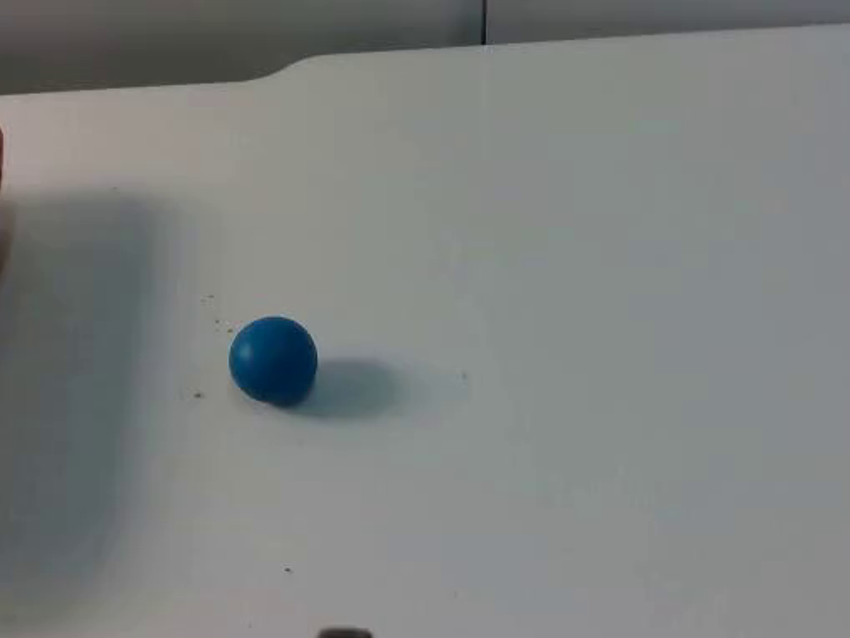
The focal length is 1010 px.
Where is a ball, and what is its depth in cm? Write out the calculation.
Location: (276, 358)
Endpoints: (273, 316), (273, 406)
Apparent size = 406 - 316 = 90 px
Actual size ≈ 4.3 cm
Distance from the camera = focal length * actual size / apparent size = 1010 * 4.3 / 90 = 48.3 cm
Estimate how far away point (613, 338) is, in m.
0.519
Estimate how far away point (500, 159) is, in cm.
63.3
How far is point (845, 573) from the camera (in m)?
0.415
